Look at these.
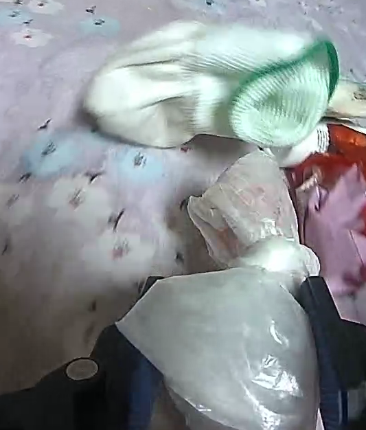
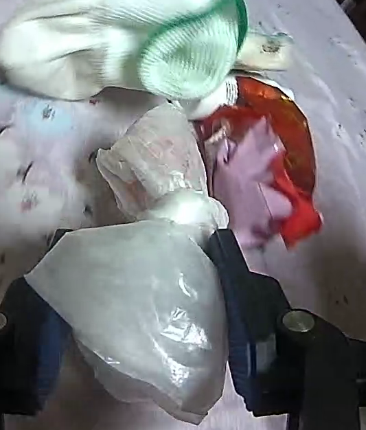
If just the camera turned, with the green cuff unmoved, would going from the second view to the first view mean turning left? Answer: yes
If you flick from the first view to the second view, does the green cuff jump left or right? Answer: left
